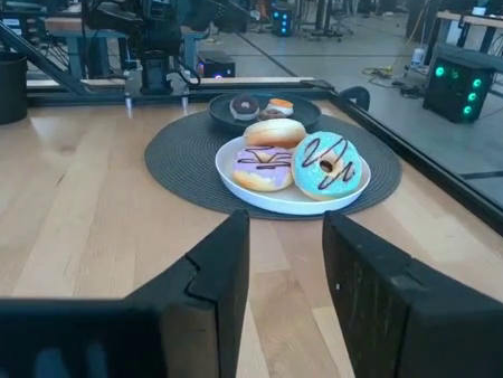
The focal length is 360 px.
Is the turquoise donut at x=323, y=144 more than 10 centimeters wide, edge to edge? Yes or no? no
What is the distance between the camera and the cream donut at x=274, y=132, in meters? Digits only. 0.473
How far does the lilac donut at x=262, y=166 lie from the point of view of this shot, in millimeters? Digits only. 430
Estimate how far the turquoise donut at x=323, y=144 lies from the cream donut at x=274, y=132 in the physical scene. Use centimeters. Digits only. 7.8
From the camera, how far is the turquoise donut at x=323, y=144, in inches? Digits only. 16.5
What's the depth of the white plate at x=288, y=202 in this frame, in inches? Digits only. 15.1
